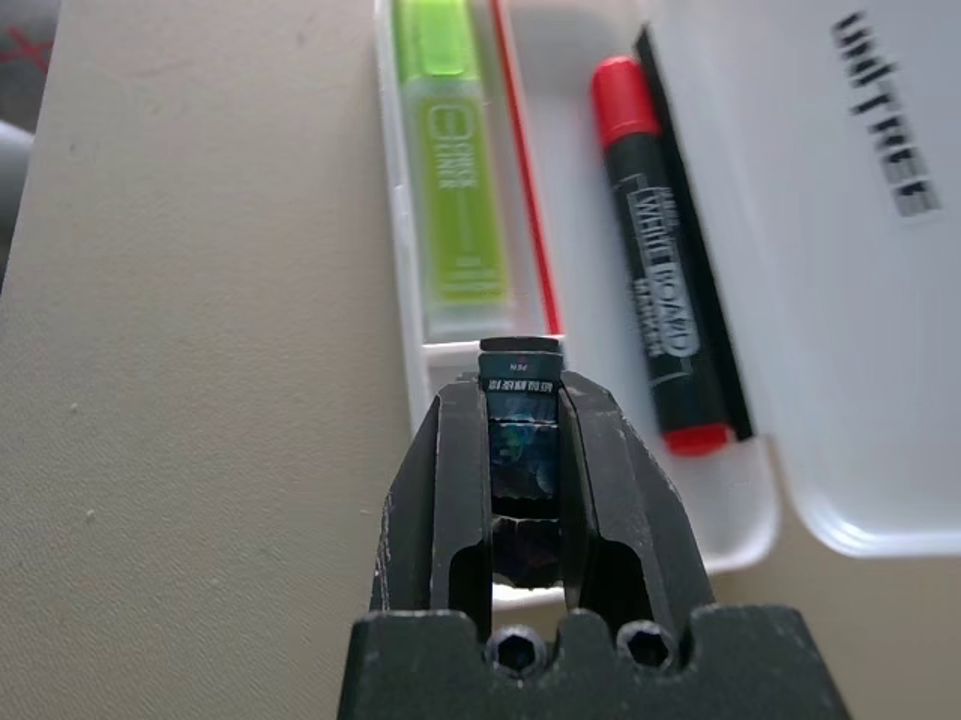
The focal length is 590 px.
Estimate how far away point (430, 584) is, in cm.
7.2
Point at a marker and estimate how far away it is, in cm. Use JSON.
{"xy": [685, 389], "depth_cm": 15.4}
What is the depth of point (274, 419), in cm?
15.4
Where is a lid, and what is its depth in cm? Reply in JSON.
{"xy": [819, 113], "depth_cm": 14.9}
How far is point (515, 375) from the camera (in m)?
0.109
